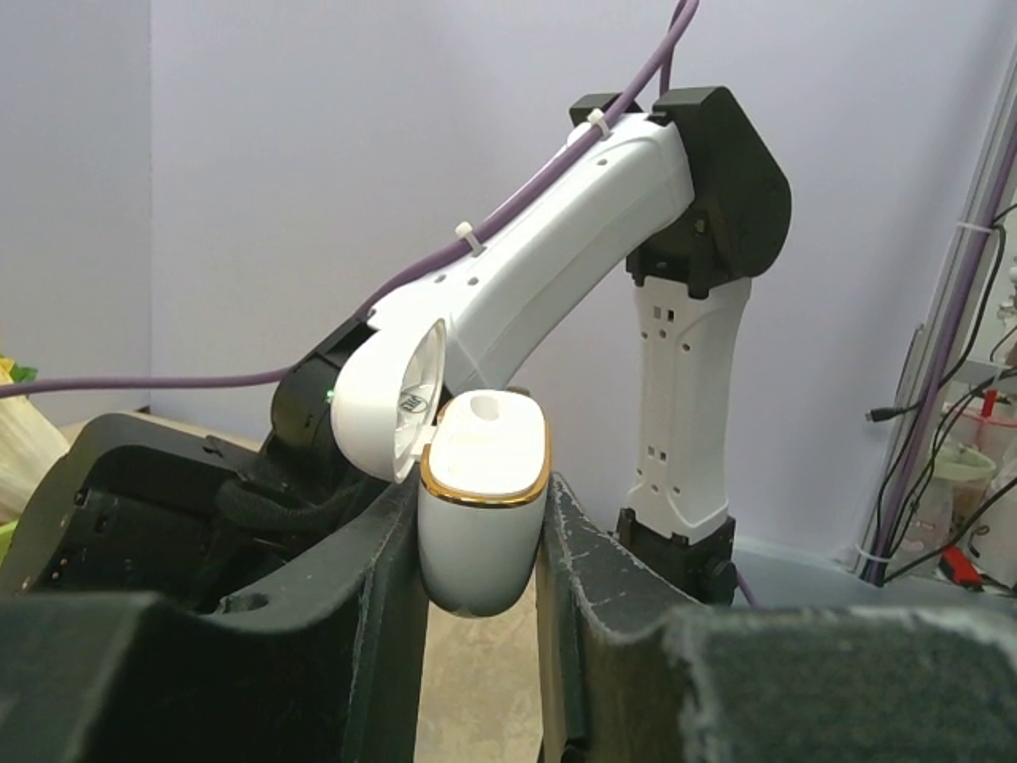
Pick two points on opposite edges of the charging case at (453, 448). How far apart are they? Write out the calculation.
Physical size ≈ 5.5 cm
Opposite edges: (382, 331), (530, 576)
Size in the image = √((530 - 382)² + (576 - 331)²) = 286 px
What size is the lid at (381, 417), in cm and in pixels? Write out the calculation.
Physical size ≈ 3.1 cm
Opposite edges: (370, 474), (401, 324)
Size in the image = √((401 - 370)² + (474 - 324)²) = 153 px
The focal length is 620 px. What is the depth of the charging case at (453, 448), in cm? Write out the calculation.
Depth = focal length · physical size / size in the image = 620 · 5.5 / 286 = 11.9 cm
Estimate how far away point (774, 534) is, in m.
0.778
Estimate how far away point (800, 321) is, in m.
0.718
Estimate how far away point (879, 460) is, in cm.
72.9
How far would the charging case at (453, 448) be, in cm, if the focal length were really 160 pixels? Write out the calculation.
Depth = focal length · physical size / size in the image = 160 · 5.5 / 286 = 3.1 cm
